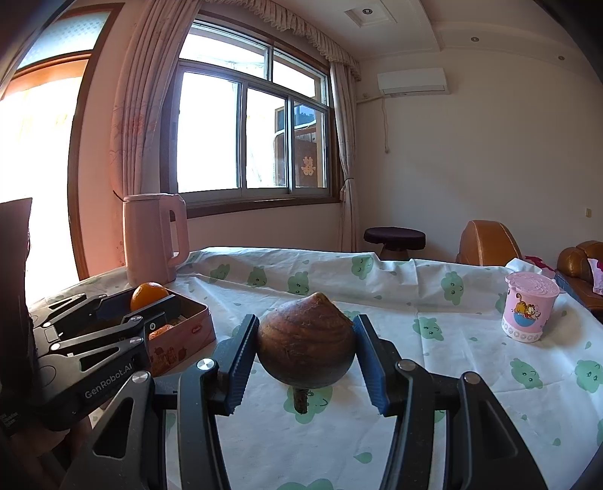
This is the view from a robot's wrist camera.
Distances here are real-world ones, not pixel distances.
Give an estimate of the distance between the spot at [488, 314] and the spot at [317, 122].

2434 millimetres.

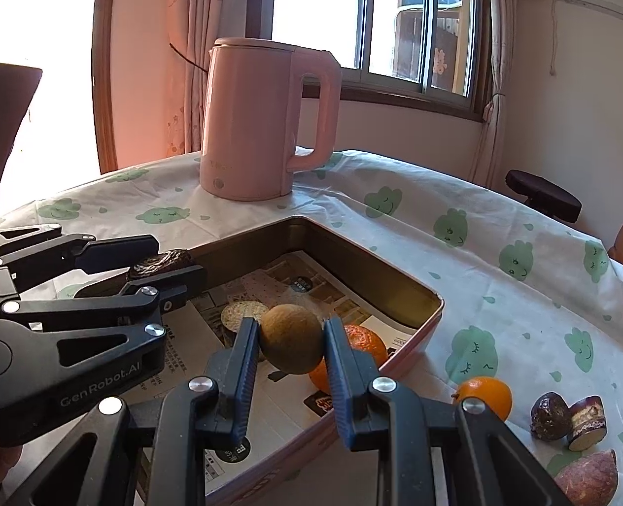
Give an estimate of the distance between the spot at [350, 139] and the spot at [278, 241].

1237 millimetres.

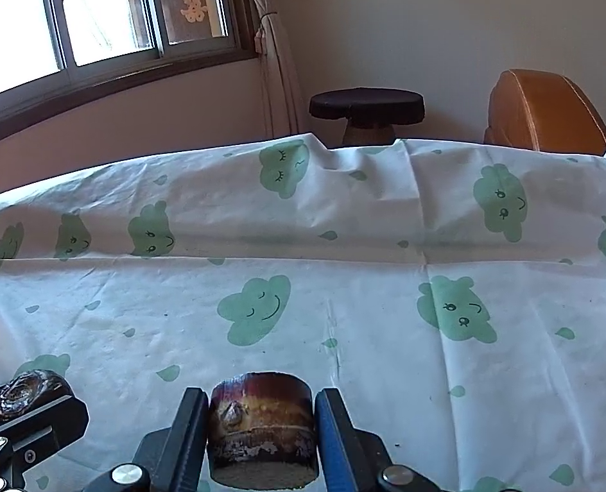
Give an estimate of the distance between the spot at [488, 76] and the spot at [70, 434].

2434 millimetres.

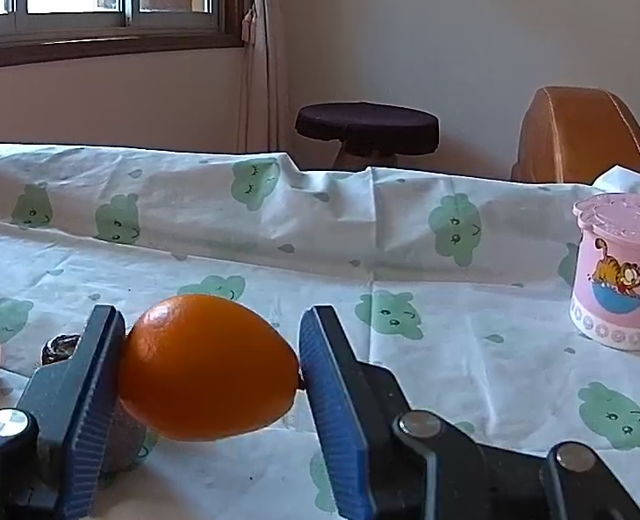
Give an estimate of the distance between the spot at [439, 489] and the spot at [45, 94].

1680 millimetres.

